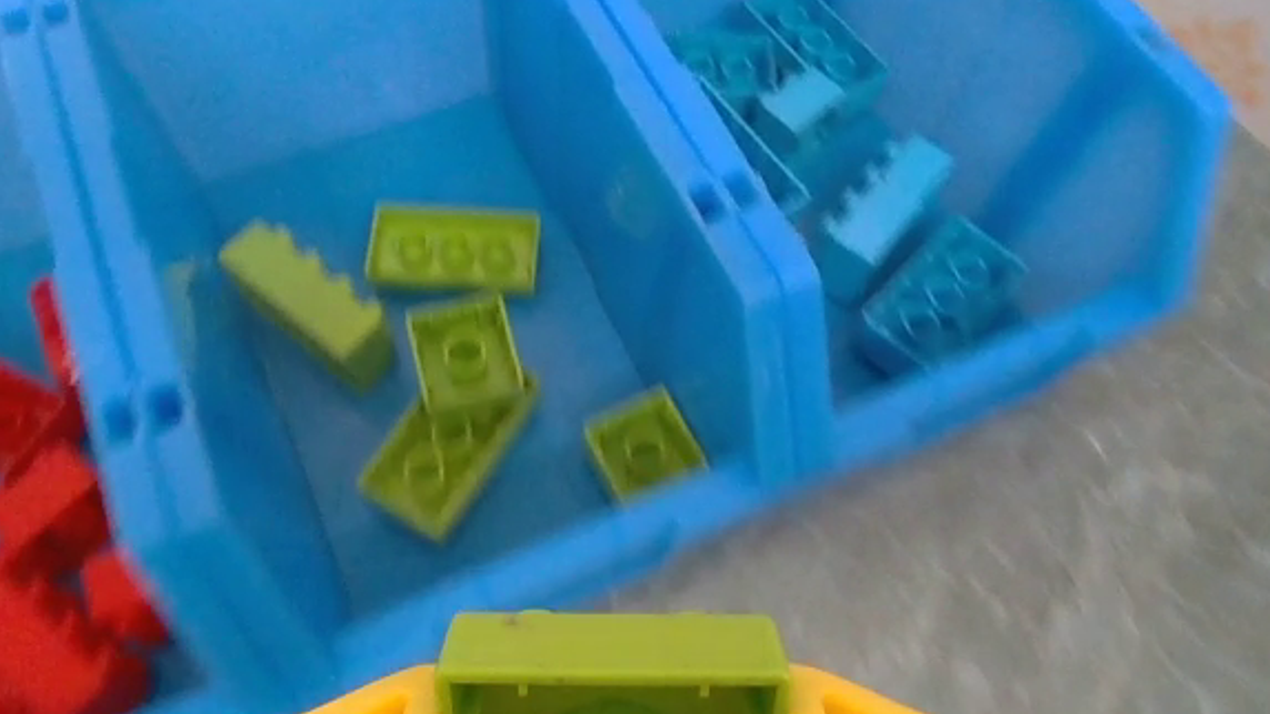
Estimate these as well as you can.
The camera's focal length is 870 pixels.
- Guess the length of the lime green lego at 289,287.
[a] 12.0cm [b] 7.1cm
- [b]
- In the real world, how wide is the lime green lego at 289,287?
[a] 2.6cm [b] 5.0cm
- [a]
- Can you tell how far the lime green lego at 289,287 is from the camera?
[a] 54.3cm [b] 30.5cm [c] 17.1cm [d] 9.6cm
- [b]
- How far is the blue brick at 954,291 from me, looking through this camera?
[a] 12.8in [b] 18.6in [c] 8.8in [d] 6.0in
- [a]
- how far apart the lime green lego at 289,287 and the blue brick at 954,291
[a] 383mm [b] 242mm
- [b]
